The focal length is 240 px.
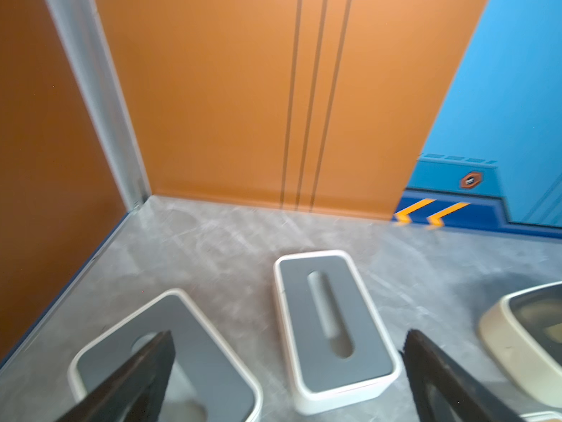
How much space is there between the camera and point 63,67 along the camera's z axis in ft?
1.254

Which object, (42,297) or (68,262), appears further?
(68,262)

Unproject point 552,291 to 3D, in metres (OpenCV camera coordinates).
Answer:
(0.420, 0.116, 0.353)

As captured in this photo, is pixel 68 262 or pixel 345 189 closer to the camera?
pixel 68 262

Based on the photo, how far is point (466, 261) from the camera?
48.3cm

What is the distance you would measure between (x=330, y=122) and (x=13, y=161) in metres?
0.473

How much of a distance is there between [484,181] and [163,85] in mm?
692

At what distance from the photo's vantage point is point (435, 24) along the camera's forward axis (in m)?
0.361

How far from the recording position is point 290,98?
44.1 cm

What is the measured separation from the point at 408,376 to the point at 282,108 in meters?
0.436

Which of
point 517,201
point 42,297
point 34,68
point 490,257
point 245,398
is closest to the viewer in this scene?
point 245,398

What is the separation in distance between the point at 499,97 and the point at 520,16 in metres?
0.113

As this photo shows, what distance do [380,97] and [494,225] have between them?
0.459m

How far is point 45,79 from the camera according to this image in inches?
13.97

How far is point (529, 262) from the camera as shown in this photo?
1.627 ft

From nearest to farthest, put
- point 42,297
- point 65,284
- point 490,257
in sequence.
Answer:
point 42,297 → point 65,284 → point 490,257

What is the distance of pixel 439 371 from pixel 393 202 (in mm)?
541

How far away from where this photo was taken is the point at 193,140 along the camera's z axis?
19.83 inches

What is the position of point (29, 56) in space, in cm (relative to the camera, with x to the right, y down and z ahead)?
(-33.5, -19.4, 33.2)

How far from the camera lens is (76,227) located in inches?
16.73

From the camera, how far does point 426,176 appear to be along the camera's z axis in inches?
20.39

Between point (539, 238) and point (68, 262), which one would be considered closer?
point (68, 262)

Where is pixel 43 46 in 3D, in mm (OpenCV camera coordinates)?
(-334, -217, 349)
